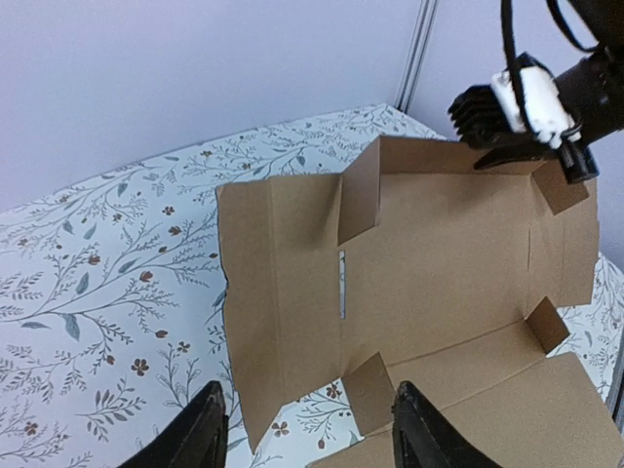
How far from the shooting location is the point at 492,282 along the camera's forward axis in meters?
0.33

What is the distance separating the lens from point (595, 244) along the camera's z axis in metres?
0.33

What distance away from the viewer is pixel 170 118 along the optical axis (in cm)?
47.3

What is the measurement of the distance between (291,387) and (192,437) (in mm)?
200

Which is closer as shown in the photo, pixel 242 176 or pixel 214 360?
pixel 214 360

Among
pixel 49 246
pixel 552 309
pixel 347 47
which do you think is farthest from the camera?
pixel 347 47

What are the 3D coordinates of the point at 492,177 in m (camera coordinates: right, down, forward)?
(0.191, -0.053, 0.308)

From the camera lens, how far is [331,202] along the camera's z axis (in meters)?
0.24

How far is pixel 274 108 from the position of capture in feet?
1.96

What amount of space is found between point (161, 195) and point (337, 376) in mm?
327

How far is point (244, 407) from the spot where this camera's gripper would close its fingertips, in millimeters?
115

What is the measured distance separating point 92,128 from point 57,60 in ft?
0.38

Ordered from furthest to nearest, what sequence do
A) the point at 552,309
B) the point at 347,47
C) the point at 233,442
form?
the point at 347,47 > the point at 552,309 > the point at 233,442

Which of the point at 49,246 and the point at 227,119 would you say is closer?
the point at 49,246

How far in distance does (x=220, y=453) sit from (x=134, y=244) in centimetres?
33.4

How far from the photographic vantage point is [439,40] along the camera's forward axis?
26.58 inches

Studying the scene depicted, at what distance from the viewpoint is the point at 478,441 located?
0.786ft

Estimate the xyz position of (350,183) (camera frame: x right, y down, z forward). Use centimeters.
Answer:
(2.9, -3.2, 23.3)

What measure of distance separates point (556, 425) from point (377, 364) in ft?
0.78

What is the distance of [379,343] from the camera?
287 millimetres

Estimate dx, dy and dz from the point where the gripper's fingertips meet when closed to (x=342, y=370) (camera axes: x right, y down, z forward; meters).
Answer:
(0.029, 0.074, 0.185)

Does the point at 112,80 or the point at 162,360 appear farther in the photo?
the point at 112,80

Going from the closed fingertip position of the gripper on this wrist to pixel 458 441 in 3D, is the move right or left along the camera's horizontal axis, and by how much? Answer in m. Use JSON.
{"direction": "right", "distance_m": 0.034}

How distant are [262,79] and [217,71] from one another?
9.1 cm

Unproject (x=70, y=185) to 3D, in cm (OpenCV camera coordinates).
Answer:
(-36.4, -6.6, 41.5)

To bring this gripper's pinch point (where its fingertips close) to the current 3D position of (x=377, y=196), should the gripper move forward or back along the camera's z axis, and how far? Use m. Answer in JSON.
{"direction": "forward", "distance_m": 0.108}

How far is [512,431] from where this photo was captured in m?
0.25
